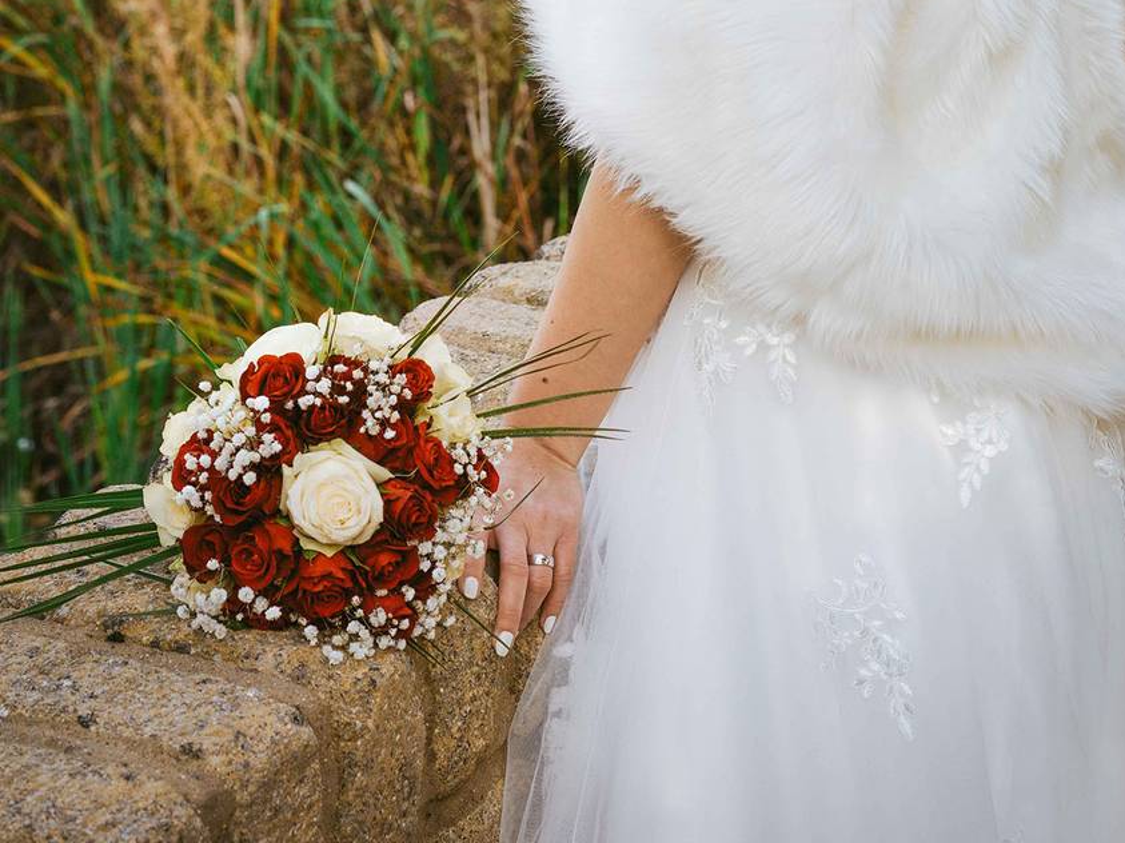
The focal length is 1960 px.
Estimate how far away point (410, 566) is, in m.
1.119
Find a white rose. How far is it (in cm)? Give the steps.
Position in the image: (334, 496)
Endpoints: (332, 440), (335, 551)
Span in the image = √((335 - 332)² + (551 - 440)²) = 111 px
Real span ≈ 6.2 cm
Distance = focal length × real span / span in the image = 1960 × 6.2 / 111 = 109.5 cm
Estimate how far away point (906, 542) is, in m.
1.176
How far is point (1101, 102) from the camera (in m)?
1.220
